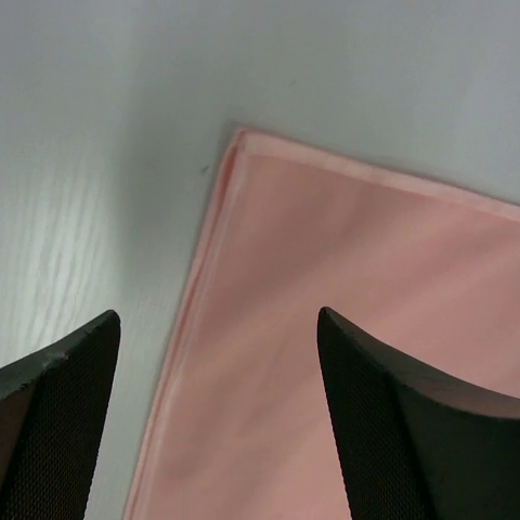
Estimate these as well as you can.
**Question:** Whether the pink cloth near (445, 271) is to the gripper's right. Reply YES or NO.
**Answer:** YES.

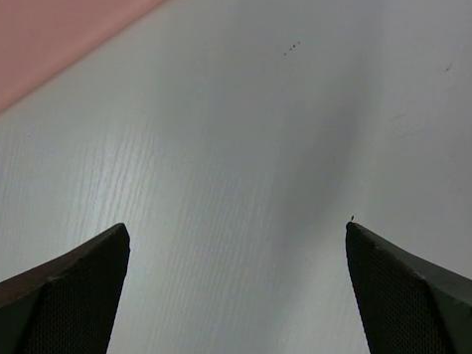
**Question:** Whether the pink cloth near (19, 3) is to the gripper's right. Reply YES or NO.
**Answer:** NO.

